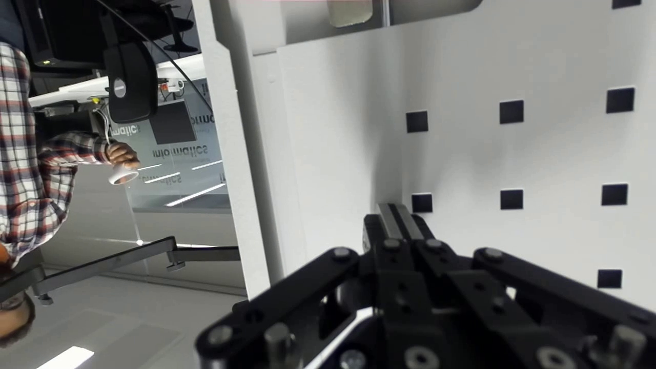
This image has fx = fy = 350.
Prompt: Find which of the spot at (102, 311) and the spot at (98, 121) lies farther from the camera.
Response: spot at (98, 121)

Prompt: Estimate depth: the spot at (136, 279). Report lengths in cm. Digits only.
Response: 432

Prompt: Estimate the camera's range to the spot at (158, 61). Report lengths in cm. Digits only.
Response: 244

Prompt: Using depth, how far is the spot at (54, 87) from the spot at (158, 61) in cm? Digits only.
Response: 162

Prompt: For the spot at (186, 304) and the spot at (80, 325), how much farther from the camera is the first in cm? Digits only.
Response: 63

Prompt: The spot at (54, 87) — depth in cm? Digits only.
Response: 330

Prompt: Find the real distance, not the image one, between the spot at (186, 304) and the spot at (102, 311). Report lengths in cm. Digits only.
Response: 70

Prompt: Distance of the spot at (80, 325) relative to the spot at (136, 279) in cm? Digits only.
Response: 158

